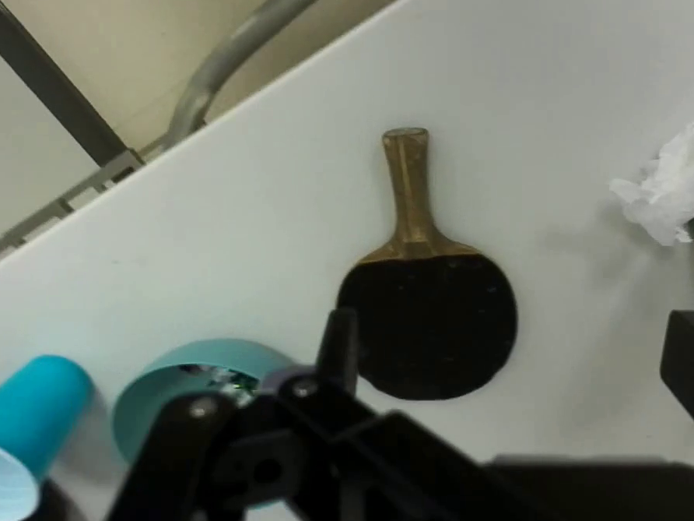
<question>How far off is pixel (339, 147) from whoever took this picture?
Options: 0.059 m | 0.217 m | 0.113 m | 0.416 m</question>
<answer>0.416 m</answer>
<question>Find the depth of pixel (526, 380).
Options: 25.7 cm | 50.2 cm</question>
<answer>50.2 cm</answer>
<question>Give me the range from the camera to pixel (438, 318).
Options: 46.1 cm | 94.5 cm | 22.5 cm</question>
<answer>46.1 cm</answer>
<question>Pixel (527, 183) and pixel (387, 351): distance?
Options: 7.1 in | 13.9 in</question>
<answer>7.1 in</answer>
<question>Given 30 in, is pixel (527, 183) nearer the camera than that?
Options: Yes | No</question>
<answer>Yes</answer>
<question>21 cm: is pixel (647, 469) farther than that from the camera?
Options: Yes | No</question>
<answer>No</answer>
